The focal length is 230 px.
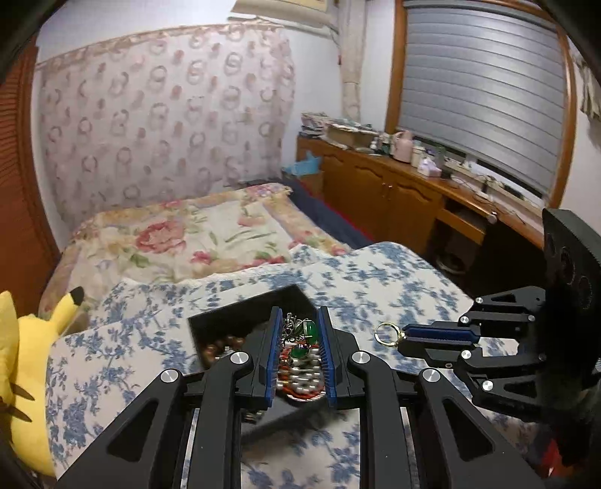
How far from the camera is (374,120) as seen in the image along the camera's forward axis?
1.743 metres

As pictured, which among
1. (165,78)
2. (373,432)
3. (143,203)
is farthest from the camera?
(143,203)

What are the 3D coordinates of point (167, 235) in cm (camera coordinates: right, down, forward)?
(-60.3, -9.2, 92.4)

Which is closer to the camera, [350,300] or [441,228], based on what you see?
[350,300]

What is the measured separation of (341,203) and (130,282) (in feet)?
5.250

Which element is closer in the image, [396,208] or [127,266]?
[127,266]

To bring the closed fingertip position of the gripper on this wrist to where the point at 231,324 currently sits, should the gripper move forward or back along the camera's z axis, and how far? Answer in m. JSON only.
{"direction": "forward", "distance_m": 0.109}

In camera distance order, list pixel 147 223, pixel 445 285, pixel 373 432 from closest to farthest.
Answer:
pixel 373 432, pixel 445 285, pixel 147 223

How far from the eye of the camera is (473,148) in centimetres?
116.5

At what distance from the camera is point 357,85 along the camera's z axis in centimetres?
166.1

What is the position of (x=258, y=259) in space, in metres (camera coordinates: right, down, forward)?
(-0.150, 0.012, 0.834)

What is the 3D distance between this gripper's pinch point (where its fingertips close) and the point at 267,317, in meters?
0.143

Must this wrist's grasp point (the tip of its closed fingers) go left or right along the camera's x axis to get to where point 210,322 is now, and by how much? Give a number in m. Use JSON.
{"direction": "left", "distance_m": 0.094}

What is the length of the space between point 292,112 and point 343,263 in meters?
2.064

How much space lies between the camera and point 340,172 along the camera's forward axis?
1.752 m

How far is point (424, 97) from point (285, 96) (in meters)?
1.217

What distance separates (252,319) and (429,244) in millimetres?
1384

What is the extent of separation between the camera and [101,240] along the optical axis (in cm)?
79.1

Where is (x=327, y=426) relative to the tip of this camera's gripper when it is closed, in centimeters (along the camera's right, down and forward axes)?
(2.7, 13.3, 5.2)

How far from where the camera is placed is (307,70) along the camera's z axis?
1686 mm

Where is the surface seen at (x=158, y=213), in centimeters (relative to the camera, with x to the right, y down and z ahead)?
(-77.3, -23.4, 107.8)

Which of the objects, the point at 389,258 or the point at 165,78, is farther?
the point at 165,78

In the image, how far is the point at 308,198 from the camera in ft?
4.292

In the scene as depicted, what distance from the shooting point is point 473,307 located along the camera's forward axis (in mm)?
145

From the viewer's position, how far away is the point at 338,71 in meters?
1.814

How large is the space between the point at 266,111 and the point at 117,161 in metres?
1.346

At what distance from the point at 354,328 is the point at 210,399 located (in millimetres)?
253
